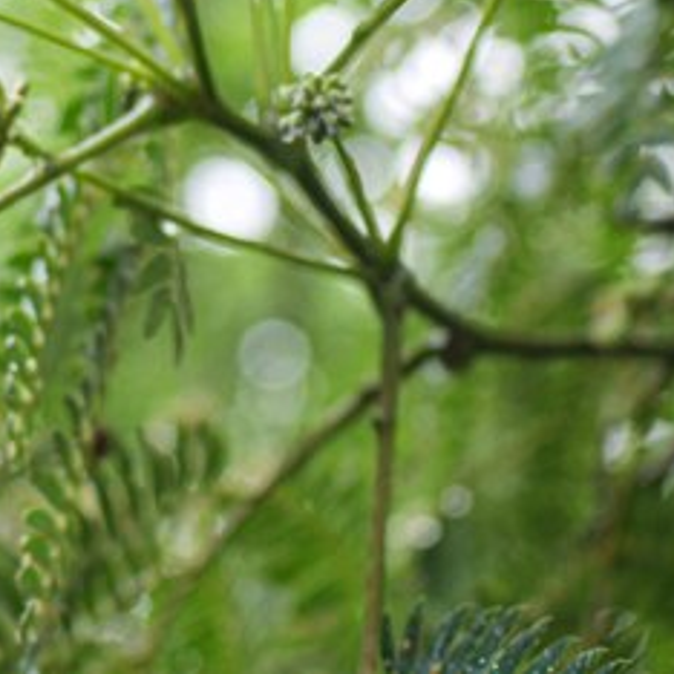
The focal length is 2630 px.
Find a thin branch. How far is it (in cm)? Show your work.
Position in the image: (211, 231)
Endpoints: (76, 177), (358, 277)
Span in the image = sqrt((358 - 76)^2 + (277 - 177)^2) = 299 px
True span ≈ 4.6 cm
Depth = focal length * true span / span in the image = 2630 * 4.6 / 299 = 40.5 cm
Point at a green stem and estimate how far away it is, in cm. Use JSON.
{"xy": [476, 38], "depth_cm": 40.0}
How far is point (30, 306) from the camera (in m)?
0.432
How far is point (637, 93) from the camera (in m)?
0.491
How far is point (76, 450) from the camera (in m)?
0.443
